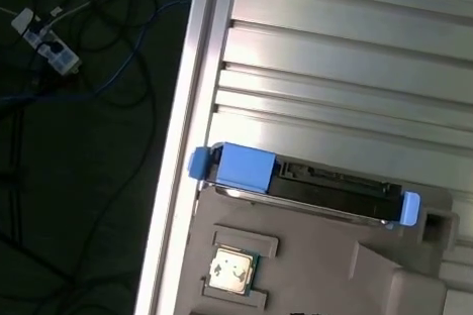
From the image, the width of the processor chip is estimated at 0.036 m.
